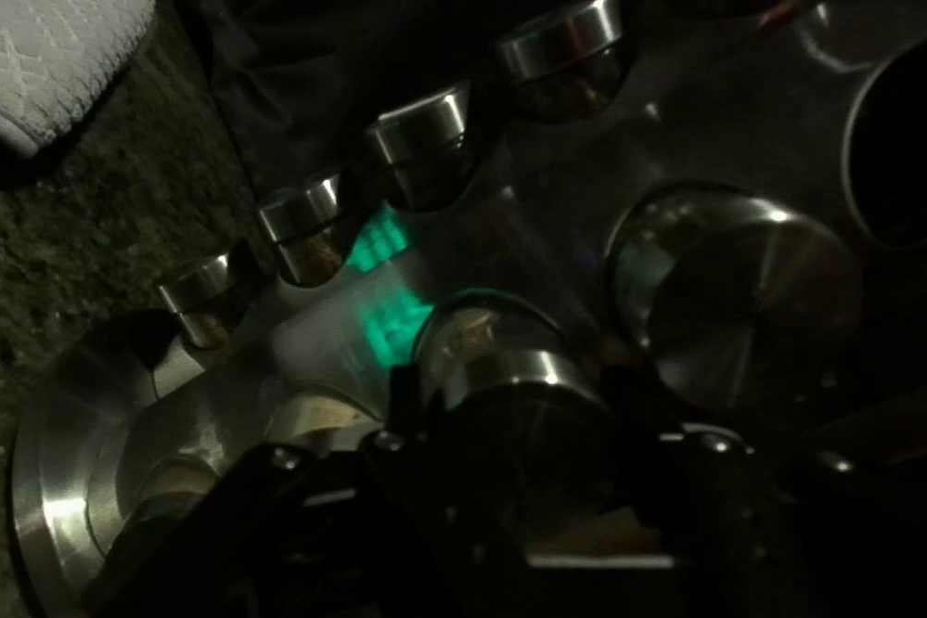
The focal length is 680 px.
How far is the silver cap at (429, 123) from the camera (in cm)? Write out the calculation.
Actual size ≈ 3.7 cm
Endpoints: (371, 146), (468, 108)
Apparent size = sqrt((468 - 371)^2 + (146 - 108)^2) = 104 px
Depth = focal length * actual size / apparent size = 680 * 3.7 / 104 = 24.2 cm
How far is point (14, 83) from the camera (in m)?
0.302
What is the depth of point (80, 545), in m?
0.232
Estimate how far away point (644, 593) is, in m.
0.091
